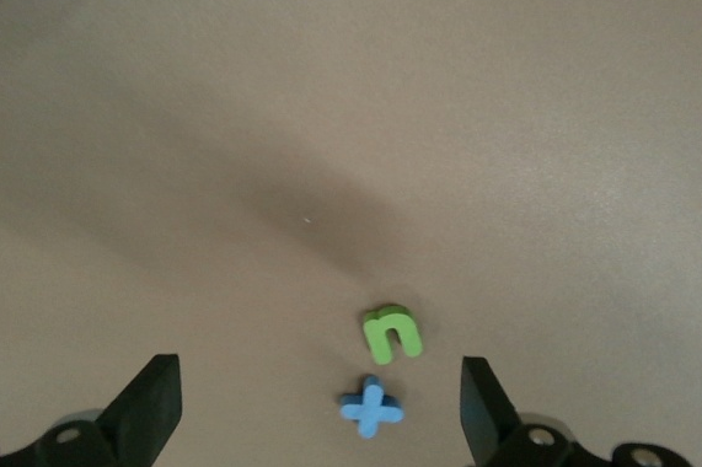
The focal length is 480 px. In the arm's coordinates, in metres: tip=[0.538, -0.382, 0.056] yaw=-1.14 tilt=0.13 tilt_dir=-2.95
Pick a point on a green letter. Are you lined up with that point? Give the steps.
Green letter: at (394, 317)
Going straight down, the gripper lands at: (332, 307)
Offset right in the picture ~ 0.028 m
Offset up in the picture ~ -0.002 m
Picture right, in the arm's axes = (cos(yaw), sin(yaw)) = (cos(-1.14), sin(-1.14)) = (0.418, -0.909)
Picture up, in the arm's axes = (-sin(yaw), cos(yaw)) = (0.909, 0.418)
Move = offset right * picture right + offset up * picture up = 0.028 * (0.418, -0.909) + (-0.002) * (0.909, 0.418) = (0.010, -0.026) m
New position = tip + move = (0.538, -0.382) + (0.010, -0.026) = (0.548, -0.408) m
Length of the move = sqrt(0.010**2 + (-0.026)**2) = 0.028 m
Lined up (within 0.02 m)? 0.028 >= 0.02, so no
